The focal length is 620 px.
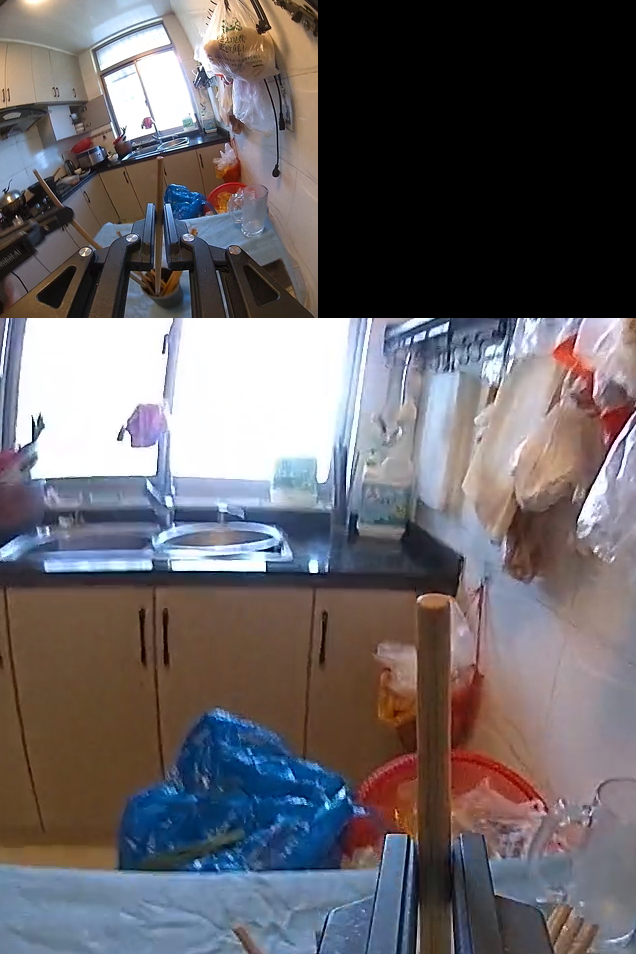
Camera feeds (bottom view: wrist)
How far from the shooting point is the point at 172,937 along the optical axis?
18.79 inches

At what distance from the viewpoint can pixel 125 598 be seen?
4.479 ft

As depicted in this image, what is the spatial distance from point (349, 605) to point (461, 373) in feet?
2.107

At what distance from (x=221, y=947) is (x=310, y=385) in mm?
1746

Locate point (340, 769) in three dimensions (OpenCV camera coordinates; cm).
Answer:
(5.5, 34.6, 157.8)

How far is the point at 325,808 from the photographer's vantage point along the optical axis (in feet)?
2.487

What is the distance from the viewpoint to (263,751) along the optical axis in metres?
0.929

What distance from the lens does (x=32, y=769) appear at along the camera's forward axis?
4.811 feet

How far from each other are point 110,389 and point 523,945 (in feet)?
6.646

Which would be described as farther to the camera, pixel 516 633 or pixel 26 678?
pixel 26 678

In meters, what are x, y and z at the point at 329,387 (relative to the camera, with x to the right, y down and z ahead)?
(0.012, -0.799, 1.872)

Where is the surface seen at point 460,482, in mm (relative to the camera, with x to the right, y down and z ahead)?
(339, -382, 1452)

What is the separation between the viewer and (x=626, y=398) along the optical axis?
63.6 cm

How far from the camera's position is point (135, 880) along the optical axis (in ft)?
1.772

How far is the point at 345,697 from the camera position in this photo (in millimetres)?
1513

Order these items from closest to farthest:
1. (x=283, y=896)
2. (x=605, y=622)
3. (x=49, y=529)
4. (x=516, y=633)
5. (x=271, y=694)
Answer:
1. (x=283, y=896)
2. (x=605, y=622)
3. (x=516, y=633)
4. (x=271, y=694)
5. (x=49, y=529)

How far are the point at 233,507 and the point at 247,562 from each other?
0.480m

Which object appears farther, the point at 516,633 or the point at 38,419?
the point at 38,419

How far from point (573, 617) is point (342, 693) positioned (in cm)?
69.4

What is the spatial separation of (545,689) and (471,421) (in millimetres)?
716

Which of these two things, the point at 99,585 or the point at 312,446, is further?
the point at 312,446

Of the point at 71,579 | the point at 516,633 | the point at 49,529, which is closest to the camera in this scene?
the point at 516,633

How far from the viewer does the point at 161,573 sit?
1.363m
